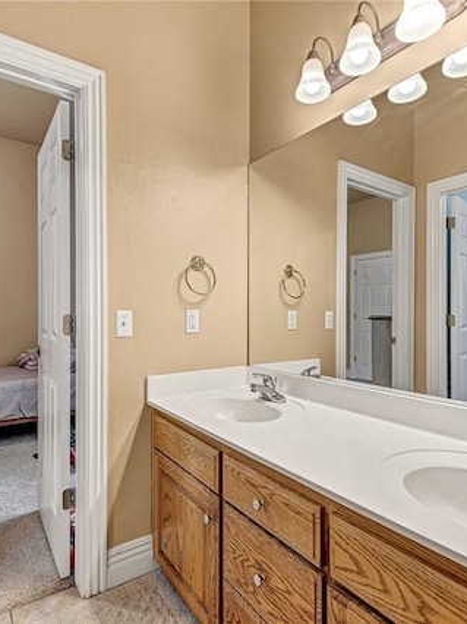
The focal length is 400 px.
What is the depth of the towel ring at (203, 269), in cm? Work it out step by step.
Opposite edges: (199, 255), (199, 297)
True size ≈ 19.9 cm
Size in the image = 297 - 255 = 42 px
Distance from the camera = focal length * true size / size in the image = 400 * 19.9 / 42 = 189.5 cm
